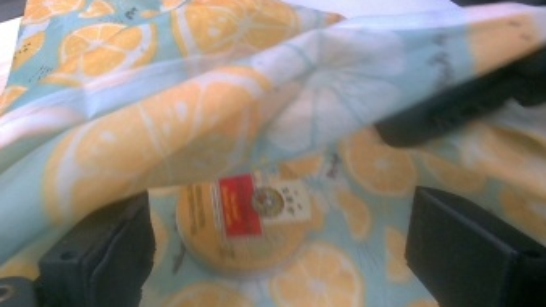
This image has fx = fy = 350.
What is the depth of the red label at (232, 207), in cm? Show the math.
Physical size ≈ 1.7 cm
Endpoints: (222, 209), (252, 204)
Apparent size = √((252 − 222)² + (209 − 204)²) = 30 px
Depth = focal length × physical size / apparent size = 350 × 1.7 / 30 = 19.8 cm
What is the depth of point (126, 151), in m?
0.080
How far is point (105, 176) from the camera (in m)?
0.080
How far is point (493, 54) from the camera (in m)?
0.102
